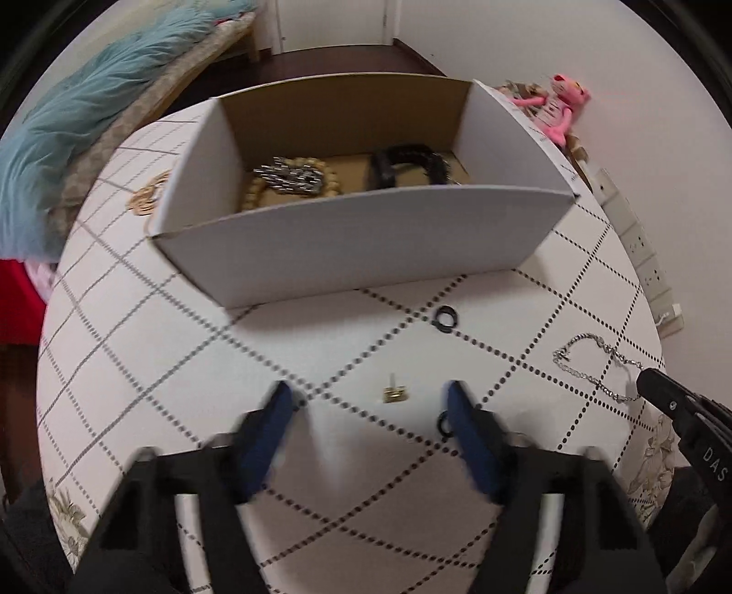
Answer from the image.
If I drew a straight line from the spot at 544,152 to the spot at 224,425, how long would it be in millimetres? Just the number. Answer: 210
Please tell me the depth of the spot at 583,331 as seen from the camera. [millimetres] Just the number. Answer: 144
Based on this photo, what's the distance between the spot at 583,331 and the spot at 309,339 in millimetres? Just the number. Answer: 171
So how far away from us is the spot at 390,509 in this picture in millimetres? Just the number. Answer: 107
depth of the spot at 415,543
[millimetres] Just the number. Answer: 99
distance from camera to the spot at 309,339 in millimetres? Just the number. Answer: 137
